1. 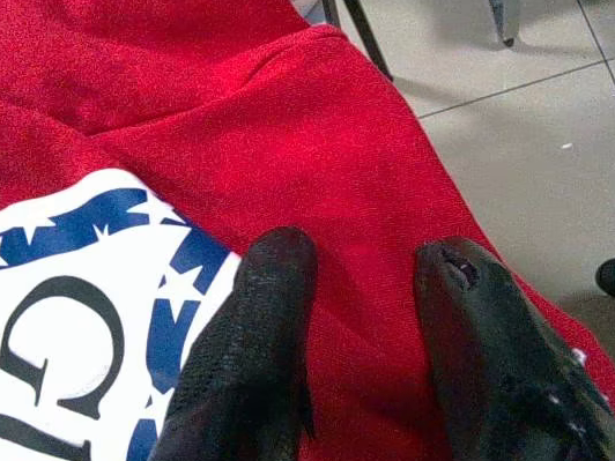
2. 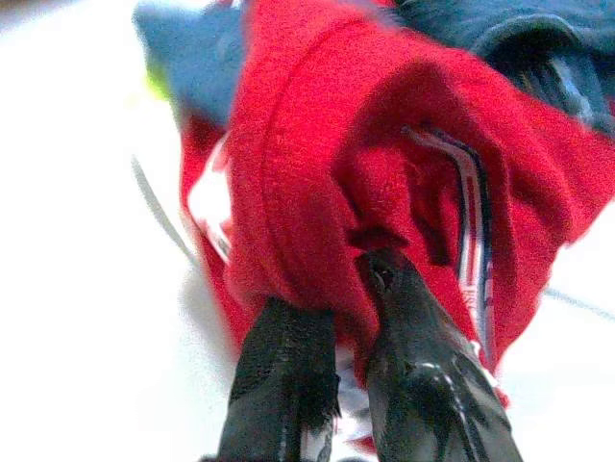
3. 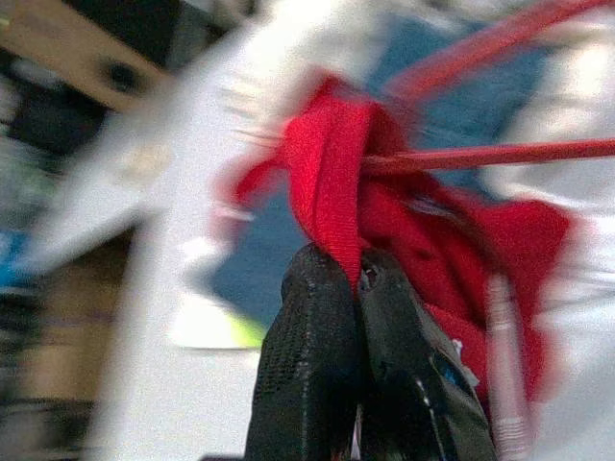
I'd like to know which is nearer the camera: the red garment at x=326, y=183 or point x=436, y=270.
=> red garment at x=326, y=183
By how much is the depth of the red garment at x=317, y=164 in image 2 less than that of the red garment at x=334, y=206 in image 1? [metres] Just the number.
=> 0.053
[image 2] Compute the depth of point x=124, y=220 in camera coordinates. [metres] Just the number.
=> 0.269
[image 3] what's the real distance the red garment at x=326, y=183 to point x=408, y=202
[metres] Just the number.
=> 0.033
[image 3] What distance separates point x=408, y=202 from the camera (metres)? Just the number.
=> 0.109
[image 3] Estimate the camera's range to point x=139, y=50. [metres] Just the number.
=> 0.842
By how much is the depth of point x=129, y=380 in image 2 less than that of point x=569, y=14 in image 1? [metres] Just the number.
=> 0.577
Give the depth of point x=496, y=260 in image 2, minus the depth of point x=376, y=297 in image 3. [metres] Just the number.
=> 0.046
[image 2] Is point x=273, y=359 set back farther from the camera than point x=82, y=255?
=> no
